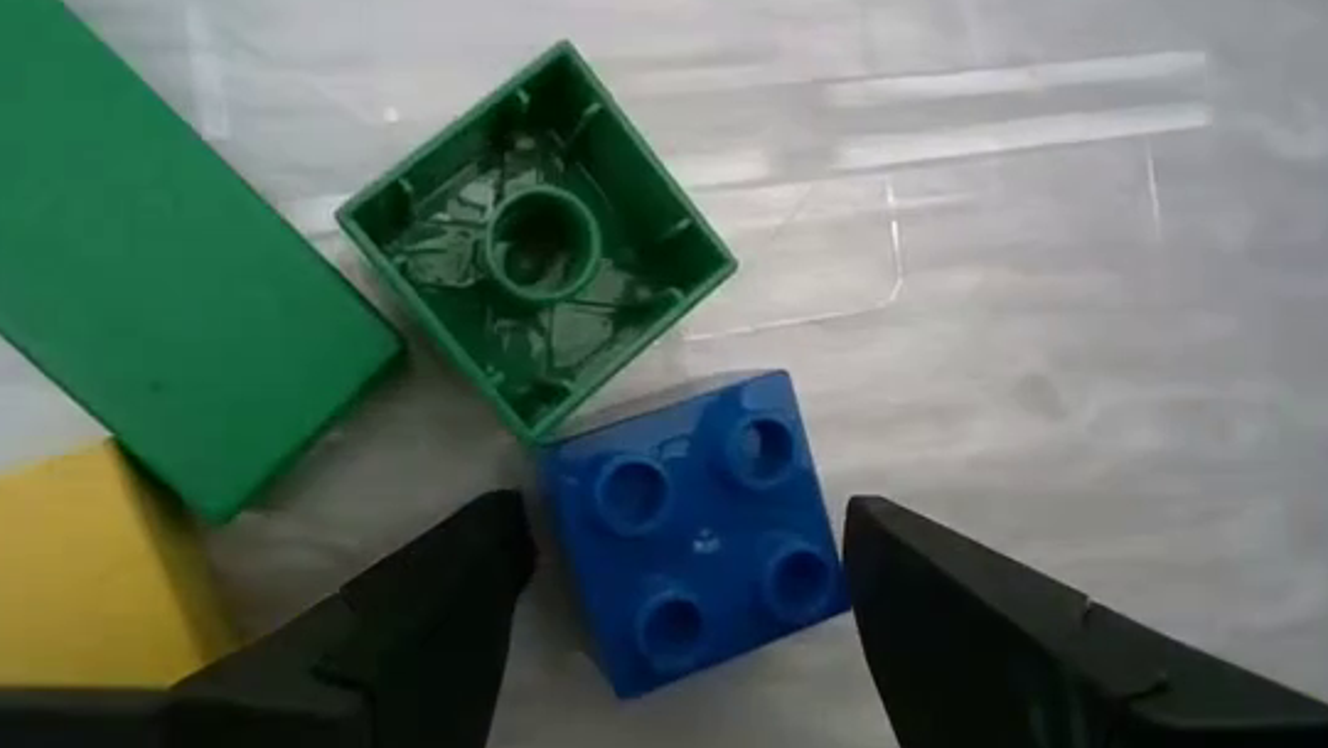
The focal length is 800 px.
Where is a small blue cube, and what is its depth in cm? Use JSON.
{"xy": [697, 530], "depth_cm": 9.3}
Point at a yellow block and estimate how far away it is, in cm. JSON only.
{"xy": [30, 589], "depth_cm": 8.3}
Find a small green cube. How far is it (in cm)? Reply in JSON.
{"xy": [537, 234], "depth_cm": 9.6}
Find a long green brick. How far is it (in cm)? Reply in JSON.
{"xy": [60, 215], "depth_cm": 8.1}
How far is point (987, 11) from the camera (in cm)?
12.5
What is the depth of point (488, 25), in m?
0.109
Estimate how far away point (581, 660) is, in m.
0.113
